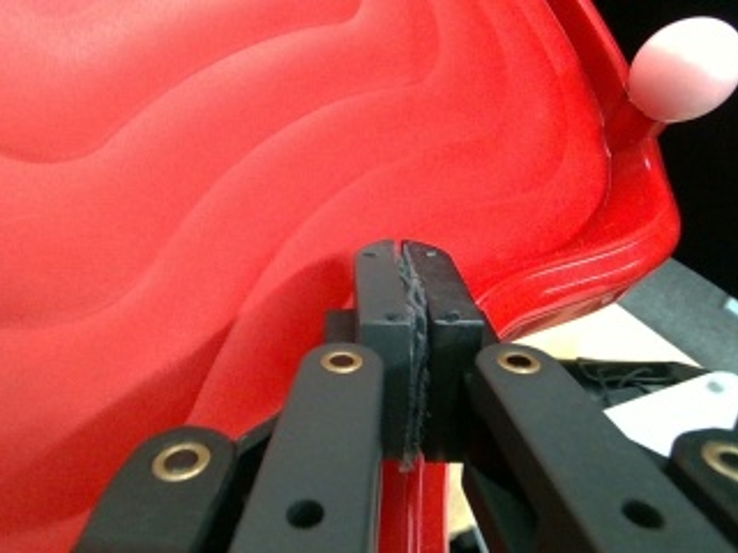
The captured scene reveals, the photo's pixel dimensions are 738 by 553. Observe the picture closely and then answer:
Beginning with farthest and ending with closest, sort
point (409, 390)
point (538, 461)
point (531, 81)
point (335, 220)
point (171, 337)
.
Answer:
1. point (531, 81)
2. point (335, 220)
3. point (171, 337)
4. point (409, 390)
5. point (538, 461)

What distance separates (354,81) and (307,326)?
0.07 meters

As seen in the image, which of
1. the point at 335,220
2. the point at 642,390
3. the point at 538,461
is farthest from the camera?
the point at 642,390

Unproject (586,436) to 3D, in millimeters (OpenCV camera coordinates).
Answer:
(25, 19, 59)

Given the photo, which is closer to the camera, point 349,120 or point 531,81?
point 349,120

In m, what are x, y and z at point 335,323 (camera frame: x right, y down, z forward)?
(-0.006, 0.009, 0.094)

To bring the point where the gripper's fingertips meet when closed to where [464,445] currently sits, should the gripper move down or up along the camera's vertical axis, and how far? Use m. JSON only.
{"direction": "down", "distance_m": 0.026}

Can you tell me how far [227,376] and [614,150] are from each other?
0.16 metres

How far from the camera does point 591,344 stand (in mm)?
541

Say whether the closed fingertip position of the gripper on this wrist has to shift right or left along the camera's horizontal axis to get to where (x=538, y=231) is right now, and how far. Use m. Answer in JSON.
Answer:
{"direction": "right", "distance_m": 0.048}

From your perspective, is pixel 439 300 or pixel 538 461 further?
pixel 439 300

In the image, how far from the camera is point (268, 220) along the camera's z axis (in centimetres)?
12.7

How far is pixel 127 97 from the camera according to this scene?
0.372 feet

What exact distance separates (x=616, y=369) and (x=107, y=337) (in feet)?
1.39

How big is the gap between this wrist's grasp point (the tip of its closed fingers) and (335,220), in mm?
32

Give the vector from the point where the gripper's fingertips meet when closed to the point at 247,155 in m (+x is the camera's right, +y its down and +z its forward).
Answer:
(-0.036, -0.033, 0.016)

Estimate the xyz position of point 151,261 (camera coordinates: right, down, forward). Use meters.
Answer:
(-0.050, -0.003, 0.113)

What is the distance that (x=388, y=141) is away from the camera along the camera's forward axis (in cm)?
14.8

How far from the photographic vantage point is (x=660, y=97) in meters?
0.17

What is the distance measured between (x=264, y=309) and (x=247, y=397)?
0.069 feet

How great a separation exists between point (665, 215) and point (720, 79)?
0.05 m

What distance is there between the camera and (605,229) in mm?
160

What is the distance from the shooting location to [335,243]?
5.25 inches

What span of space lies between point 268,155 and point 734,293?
5.011 ft

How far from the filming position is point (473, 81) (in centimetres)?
16.8

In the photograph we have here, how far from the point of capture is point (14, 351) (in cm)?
9.7
